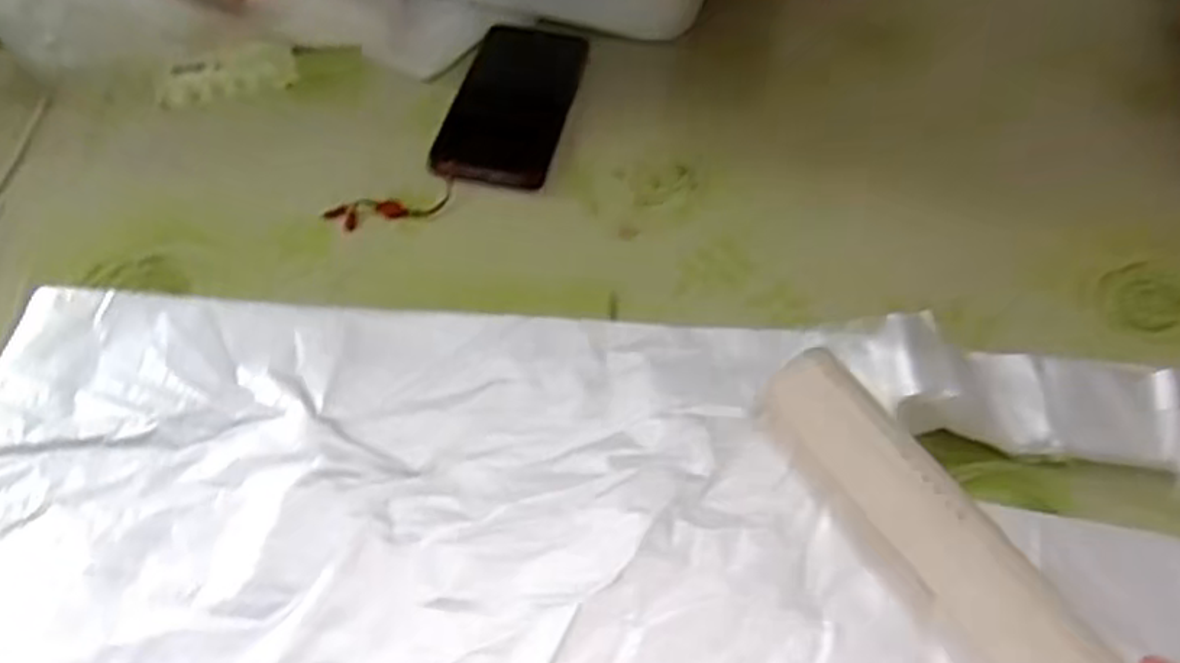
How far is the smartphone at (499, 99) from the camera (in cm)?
59.9
